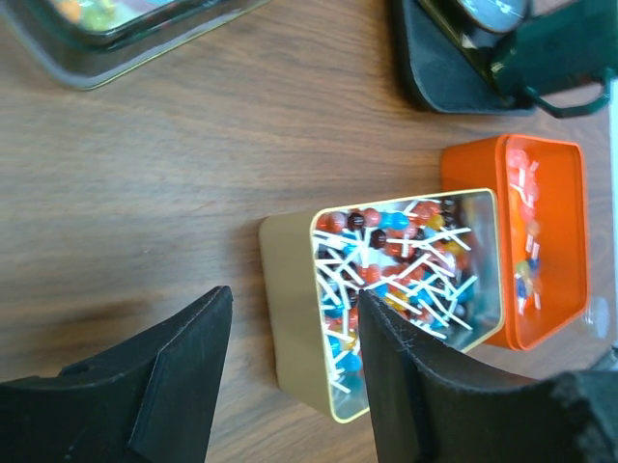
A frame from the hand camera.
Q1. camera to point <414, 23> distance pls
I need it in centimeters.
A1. 31.6cm

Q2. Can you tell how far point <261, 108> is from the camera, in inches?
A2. 8.9in

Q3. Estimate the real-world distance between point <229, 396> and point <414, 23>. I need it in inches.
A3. 12.6in

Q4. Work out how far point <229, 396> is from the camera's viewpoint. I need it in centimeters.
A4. 21.0cm

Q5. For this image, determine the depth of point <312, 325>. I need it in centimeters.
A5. 19.3cm

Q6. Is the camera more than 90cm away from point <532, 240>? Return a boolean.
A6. false

